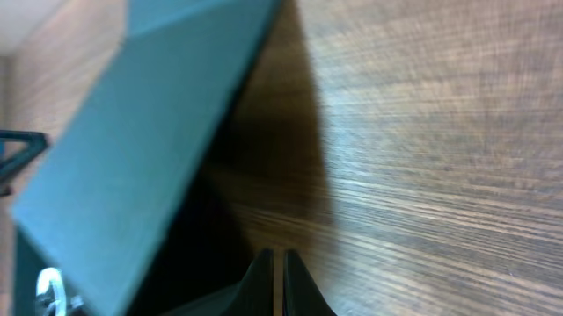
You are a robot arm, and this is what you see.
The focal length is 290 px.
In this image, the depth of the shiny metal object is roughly 7.8 in.
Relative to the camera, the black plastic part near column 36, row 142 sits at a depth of 10.4 in.
